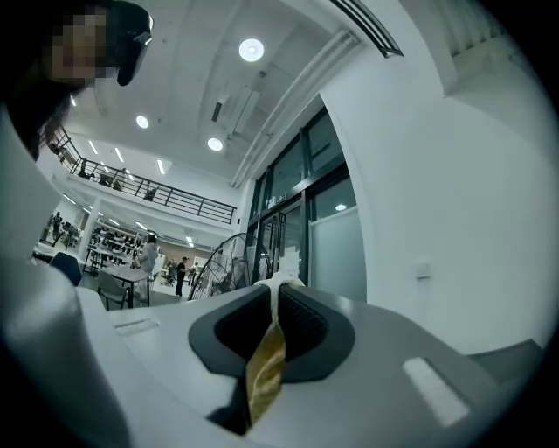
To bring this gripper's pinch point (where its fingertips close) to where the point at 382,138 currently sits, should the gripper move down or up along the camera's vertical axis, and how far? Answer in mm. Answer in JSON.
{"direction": "up", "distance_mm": 764}

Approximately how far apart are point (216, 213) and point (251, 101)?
152.17 inches

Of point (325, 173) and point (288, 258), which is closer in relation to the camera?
point (325, 173)

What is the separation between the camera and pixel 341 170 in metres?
1.587

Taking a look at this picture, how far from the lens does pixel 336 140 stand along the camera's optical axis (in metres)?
1.920

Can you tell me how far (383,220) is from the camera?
78.1 cm

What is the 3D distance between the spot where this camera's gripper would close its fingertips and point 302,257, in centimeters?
174.9

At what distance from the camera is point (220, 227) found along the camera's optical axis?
15.052 feet

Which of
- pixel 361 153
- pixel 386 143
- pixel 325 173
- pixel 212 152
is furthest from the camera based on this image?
pixel 212 152

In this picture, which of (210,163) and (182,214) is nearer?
(182,214)

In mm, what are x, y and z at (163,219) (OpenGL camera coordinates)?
(-3813, 46, -3641)

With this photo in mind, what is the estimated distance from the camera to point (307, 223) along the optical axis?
191.2 cm

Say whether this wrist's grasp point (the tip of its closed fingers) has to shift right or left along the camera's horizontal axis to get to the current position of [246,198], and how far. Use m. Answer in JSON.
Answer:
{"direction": "left", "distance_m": 1.039}

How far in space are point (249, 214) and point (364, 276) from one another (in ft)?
12.251

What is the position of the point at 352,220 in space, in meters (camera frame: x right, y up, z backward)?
(0.832, 0.006, -1.352)

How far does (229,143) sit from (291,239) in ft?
13.276

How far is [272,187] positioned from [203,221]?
2.675 metres

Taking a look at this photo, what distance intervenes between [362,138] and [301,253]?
5.080 feet

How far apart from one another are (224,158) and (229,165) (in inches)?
13.98

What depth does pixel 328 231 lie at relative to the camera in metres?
1.601

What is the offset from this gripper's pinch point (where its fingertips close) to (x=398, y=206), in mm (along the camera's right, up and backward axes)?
(821, 150, -594)

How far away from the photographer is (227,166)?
16.547 ft

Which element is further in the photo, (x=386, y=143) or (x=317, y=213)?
(x=317, y=213)

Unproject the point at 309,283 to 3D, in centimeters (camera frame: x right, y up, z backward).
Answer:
(42.2, -81.7, -161.1)

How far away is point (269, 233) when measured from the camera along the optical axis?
9.488 feet

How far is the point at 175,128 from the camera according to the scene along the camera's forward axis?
11.626ft

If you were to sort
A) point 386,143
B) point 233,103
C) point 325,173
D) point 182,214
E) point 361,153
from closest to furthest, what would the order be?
1. point 386,143
2. point 361,153
3. point 325,173
4. point 233,103
5. point 182,214
